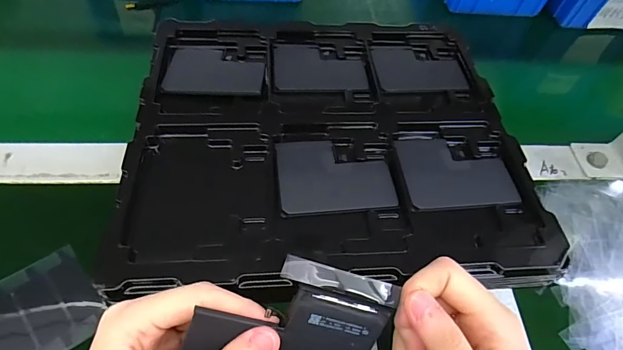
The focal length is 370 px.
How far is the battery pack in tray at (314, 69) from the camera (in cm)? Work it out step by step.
Edge pixels: (273, 68), (364, 68)
Actual size ≈ 9.2 cm
Size in pixels = 364 − 273 = 91 px
Depth = focal length × actual size ÷ size in pixels = 370 × 9.2 ÷ 91 = 37.4 cm
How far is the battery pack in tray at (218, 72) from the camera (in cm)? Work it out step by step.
Edge pixels: (166, 69), (264, 73)
Actual size ≈ 9.5 cm
Size in pixels = √((264 − 166)² + (73 − 69)²) = 98 px
Depth = focal length × actual size ÷ size in pixels = 370 × 9.5 ÷ 98 = 35.9 cm
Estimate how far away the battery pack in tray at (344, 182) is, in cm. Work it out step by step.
Edge pixels: (278, 179), (389, 171)
Actual size ≈ 9.0 cm
Size in pixels = √((389 − 278)² + (179 − 171)²) = 111 px
Depth = focal length × actual size ÷ size in pixels = 370 × 9.0 ÷ 111 = 30.0 cm
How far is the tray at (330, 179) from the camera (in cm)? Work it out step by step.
Edge pixels: (103, 239), (567, 239)
Actual size ≈ 41.6 cm
Size in pixels = 567 − 103 = 464 px
Depth = focal length × actual size ÷ size in pixels = 370 × 41.6 ÷ 464 = 33.2 cm
